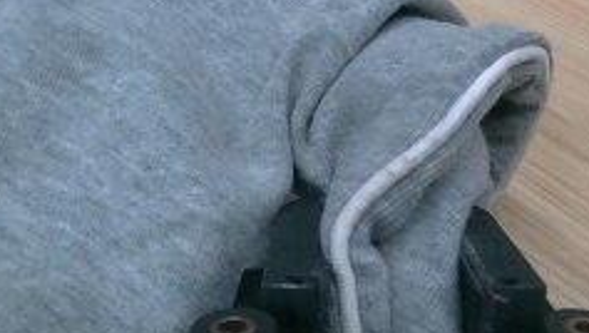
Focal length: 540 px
- How far does point (167, 309) lie from the point of view of this shot? I need it in centimetres. Leave out the unit.
= 8.3
- camera to point (272, 182) distance pls
I need it in centimetres. Leave out the unit.
= 9.0
- Point (388, 277) and point (3, 142): how much farther off is the second one? I need it in centimetres. Leave out the unit.
= 2.2
- Estimate, in the real 3D scene, the distance from point (142, 115) to point (3, 142). I need it in centimetres. Leave out the unit.
= 2.4
- I need to know if point (274, 68) is closer than 7 centimetres to the camera.
= No.
- Measure how far point (167, 309) and point (388, 277) are from each other. I need it in centimetres. Leave out the unit.
= 3.5
- distance from point (274, 68) to point (224, 177)? I need it in centimetres. Leave out the unit.
= 2.1
